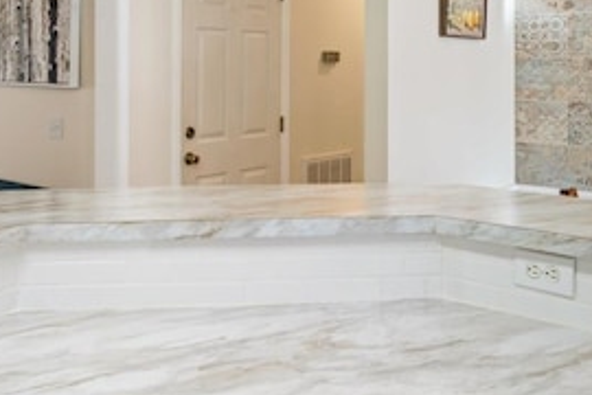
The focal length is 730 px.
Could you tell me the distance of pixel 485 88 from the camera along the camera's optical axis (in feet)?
13.4

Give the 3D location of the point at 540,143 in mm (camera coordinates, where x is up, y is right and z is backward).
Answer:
(330, 1433, -4349)

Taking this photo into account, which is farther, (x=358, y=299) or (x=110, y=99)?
(x=110, y=99)

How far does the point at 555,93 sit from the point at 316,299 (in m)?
3.11

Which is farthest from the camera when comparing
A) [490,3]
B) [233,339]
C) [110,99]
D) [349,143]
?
[349,143]

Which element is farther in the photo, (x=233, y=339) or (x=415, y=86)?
(x=415, y=86)

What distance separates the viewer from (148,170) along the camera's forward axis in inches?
140

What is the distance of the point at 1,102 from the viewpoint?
161 inches

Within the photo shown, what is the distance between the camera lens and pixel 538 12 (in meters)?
4.23

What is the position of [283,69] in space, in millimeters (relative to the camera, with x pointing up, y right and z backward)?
(771, -74, -4288)

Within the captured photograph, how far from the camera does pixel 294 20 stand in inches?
169

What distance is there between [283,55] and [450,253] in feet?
9.18

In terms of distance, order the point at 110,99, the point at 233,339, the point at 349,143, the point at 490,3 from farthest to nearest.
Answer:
1. the point at 349,143
2. the point at 490,3
3. the point at 110,99
4. the point at 233,339

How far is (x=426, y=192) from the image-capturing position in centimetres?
204

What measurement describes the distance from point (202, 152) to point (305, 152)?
0.87m

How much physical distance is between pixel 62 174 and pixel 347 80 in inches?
78.0

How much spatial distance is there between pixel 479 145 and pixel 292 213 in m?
2.65

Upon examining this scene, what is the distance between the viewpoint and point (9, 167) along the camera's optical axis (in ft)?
13.4

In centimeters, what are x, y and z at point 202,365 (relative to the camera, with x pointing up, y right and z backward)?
(-28, -16, -130)

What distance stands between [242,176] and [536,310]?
8.84 feet

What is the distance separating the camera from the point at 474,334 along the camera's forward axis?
4.86 ft

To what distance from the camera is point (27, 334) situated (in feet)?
4.65

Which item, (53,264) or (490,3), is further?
(490,3)
